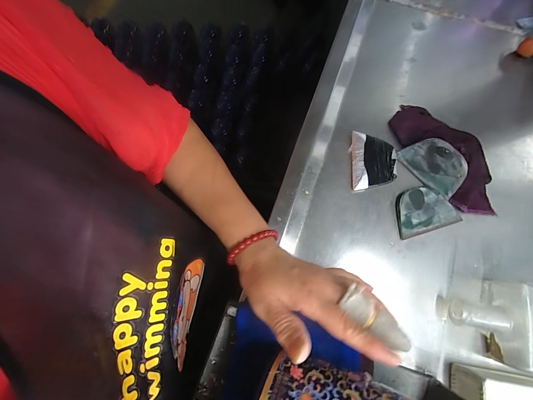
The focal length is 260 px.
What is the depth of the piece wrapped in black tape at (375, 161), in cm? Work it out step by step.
Opposite edges: (358, 131), (358, 191)
Real size ≈ 8.2 cm
Size in pixels = 191 - 131 = 60 px
Distance from the camera = focal length · real size / size in pixels = 260 · 8.2 / 60 = 35.5 cm
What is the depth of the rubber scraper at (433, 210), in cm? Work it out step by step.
Opposite edges: (398, 233), (459, 213)
Real size ≈ 8.5 cm
Size in pixels = √((459 - 398)² + (233 - 213)²) = 64 px
Distance from the camera = focal length · real size / size in pixels = 260 · 8.5 / 64 = 34.5 cm
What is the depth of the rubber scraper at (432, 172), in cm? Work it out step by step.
Opposite edges: (401, 148), (454, 194)
Real size ≈ 9.3 cm
Size in pixels = √((454 - 401)² + (194 - 148)²) = 70 px
Distance from the camera = focal length · real size / size in pixels = 260 · 9.3 / 70 = 34.5 cm
